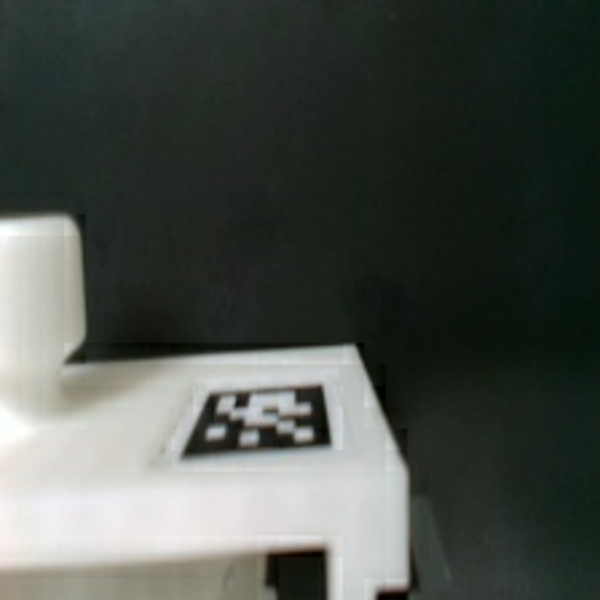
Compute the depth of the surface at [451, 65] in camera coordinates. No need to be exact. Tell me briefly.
Approximately 87 mm.
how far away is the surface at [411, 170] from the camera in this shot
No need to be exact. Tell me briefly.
Approximately 89 mm.
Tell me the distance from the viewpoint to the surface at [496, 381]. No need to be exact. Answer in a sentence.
It's 95 mm away.
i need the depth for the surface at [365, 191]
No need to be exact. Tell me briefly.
About 90 mm from the camera.
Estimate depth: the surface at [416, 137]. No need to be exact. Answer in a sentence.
Its depth is about 89 mm.
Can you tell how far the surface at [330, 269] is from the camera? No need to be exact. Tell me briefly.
Maybe 92 mm.
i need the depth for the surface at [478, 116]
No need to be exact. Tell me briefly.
Close to 88 mm.
